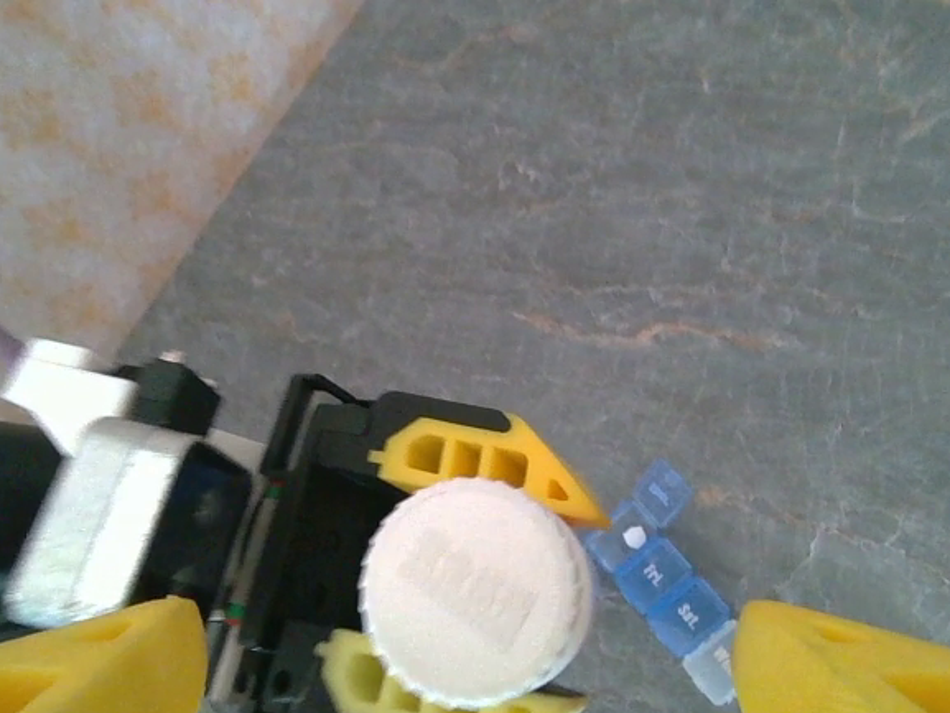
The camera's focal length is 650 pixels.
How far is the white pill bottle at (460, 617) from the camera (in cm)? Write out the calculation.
Physical span ≈ 4.1 cm
Endpoints: (413, 693), (534, 500)
Span in the image = √((534 − 413)² + (693 − 500)²) = 228 px
Depth = focal length × physical span / span in the image = 650 × 4.1 / 228 = 11.7 cm
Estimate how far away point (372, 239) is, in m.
0.55
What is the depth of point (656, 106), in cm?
47.1
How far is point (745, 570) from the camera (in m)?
0.37
